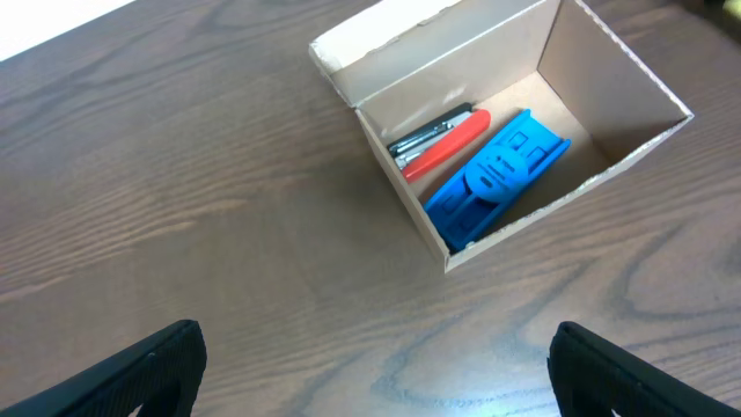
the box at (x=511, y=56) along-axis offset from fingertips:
11.6 inches
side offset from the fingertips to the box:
right 4.9 inches
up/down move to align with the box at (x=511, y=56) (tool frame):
up 1.9 inches
